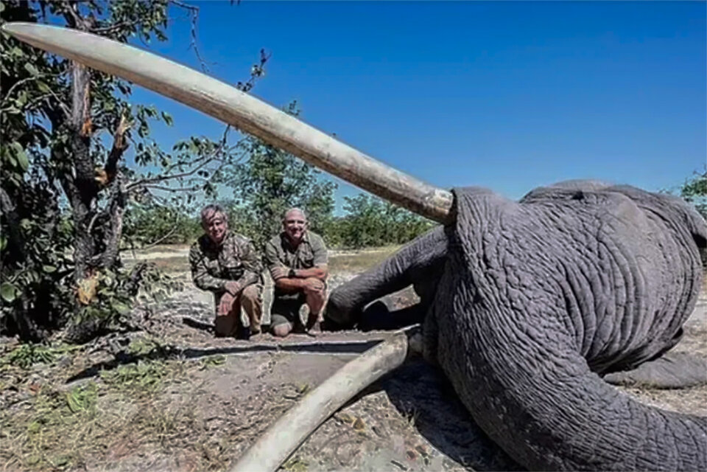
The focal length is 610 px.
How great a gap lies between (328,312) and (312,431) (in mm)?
2080

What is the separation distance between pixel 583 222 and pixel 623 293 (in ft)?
1.13

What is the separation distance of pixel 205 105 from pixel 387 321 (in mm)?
2474

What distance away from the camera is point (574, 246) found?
8.41ft

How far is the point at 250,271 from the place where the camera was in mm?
4457

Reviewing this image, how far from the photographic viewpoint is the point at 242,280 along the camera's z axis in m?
4.38

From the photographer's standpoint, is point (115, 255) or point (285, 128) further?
point (115, 255)

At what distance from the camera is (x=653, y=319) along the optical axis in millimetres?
2695

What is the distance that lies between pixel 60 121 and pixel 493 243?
3120mm

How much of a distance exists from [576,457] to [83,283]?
3.06 metres

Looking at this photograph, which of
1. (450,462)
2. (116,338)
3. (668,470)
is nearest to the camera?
(668,470)

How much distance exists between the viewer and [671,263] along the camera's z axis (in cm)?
272

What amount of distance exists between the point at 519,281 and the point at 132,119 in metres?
2.87

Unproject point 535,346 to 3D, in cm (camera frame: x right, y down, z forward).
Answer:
(69, 42, 229)

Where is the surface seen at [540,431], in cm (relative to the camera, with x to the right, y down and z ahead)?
(69, 72, 225)

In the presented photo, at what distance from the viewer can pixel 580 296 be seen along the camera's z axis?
2.46 metres

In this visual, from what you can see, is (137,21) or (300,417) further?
(137,21)

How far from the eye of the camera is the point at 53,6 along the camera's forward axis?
409cm

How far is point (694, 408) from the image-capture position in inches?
126

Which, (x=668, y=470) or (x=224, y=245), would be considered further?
(x=224, y=245)

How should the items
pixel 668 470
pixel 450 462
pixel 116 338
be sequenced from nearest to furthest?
pixel 668 470 < pixel 450 462 < pixel 116 338

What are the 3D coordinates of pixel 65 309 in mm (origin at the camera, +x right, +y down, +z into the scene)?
(-1958, 498, 4125)

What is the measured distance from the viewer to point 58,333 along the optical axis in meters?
4.12
